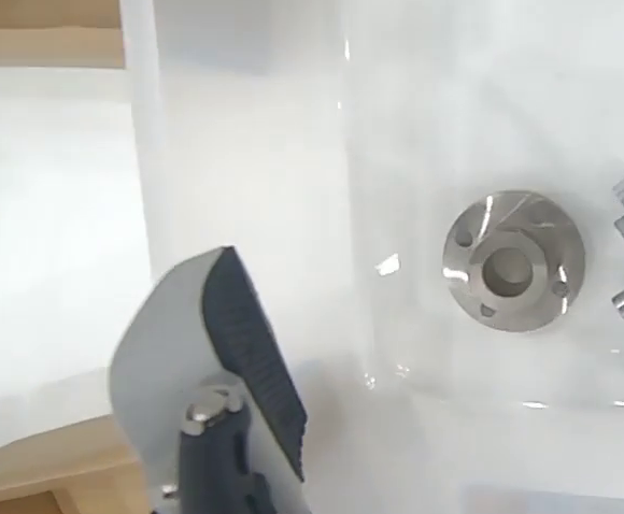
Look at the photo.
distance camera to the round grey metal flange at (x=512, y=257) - 0.176 m.
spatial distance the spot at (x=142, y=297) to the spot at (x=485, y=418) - 0.176 m.
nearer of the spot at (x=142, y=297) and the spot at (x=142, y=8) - The spot at (x=142, y=8).
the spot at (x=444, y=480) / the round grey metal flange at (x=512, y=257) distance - 0.114 m.
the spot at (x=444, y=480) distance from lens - 0.224 m.
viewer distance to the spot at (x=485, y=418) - 0.210 m.
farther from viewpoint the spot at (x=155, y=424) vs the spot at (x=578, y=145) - The spot at (x=578, y=145).
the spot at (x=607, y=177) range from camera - 0.173 m.
